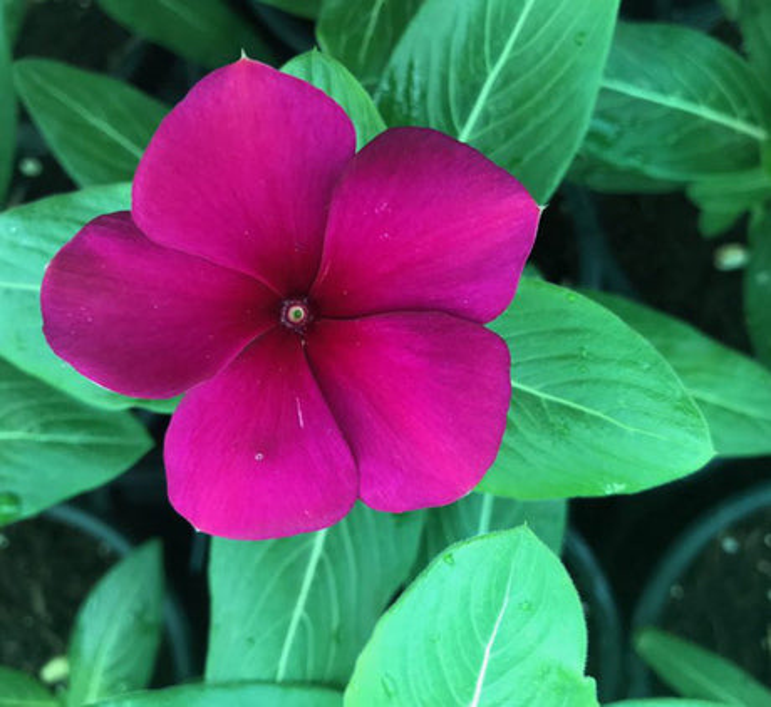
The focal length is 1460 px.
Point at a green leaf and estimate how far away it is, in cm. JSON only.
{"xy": [589, 404], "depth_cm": 15.5}
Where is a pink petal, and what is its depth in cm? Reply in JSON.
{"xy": [247, 173], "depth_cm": 12.8}
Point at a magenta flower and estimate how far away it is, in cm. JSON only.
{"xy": [300, 307], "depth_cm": 14.0}
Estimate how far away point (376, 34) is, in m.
0.18
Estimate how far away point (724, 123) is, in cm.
19.3
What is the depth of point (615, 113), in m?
0.19
